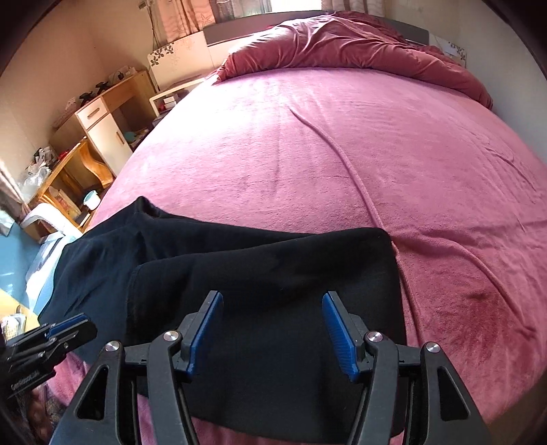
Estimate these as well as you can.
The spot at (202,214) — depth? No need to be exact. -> approximately 10 inches
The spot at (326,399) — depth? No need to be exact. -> approximately 4 inches
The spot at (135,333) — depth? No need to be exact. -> approximately 6 inches
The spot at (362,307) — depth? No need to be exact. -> approximately 6 inches
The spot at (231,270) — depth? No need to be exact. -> approximately 7 inches
